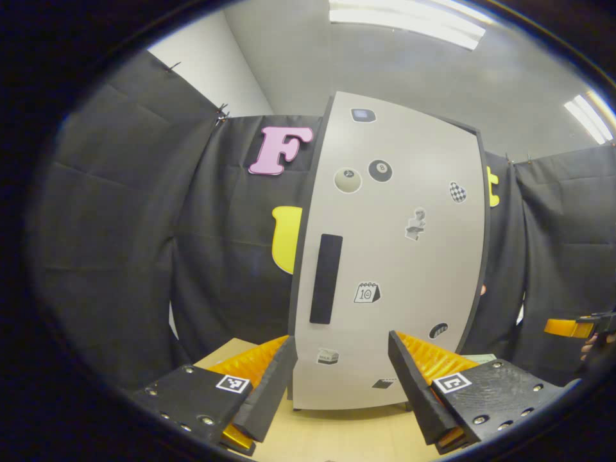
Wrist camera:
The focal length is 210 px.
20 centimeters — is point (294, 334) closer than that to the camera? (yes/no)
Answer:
No
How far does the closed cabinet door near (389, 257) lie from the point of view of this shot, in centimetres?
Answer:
36.6
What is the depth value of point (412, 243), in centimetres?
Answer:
36.5
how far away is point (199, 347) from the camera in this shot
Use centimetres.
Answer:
84.7
